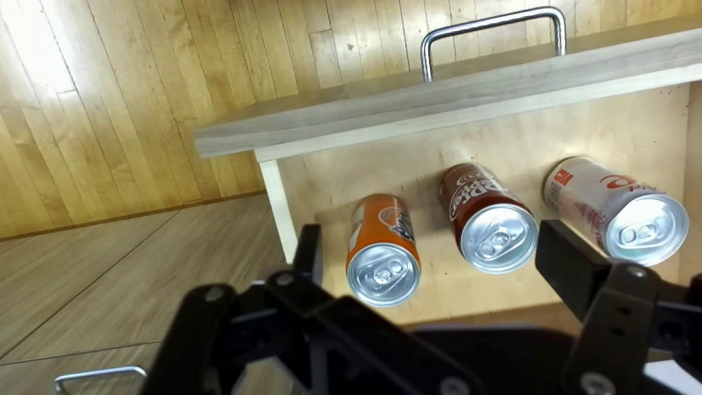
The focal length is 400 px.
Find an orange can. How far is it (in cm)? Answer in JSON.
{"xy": [382, 247], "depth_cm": 28.7}
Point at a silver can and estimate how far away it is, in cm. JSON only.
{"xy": [617, 212], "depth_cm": 27.1}
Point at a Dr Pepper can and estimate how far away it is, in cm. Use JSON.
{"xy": [488, 219], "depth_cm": 28.0}
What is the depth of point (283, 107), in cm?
28.1
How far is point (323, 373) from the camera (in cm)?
10.0
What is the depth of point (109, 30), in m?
1.03
